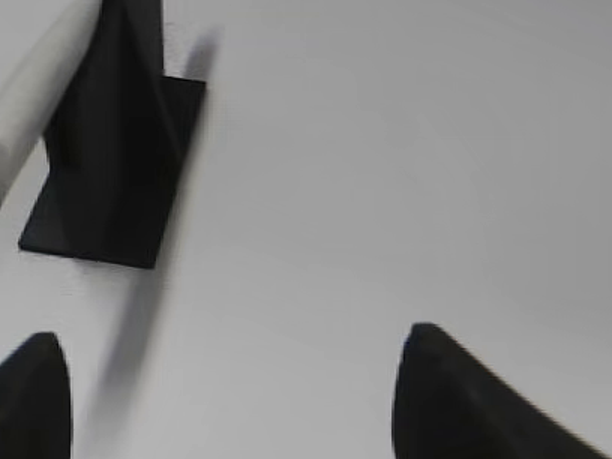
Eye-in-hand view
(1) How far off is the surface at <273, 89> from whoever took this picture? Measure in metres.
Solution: about 0.51m
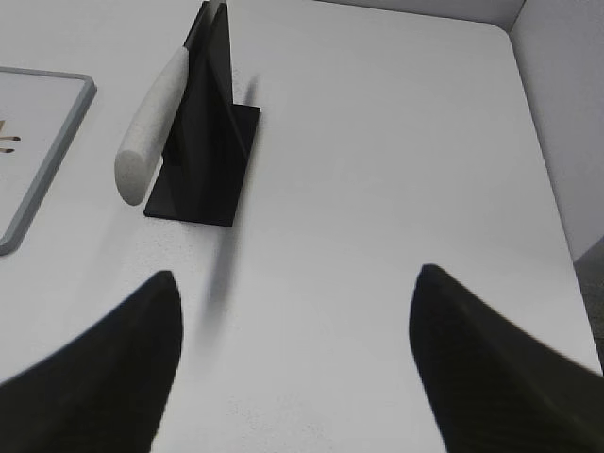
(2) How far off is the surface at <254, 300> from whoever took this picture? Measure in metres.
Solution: about 0.37m
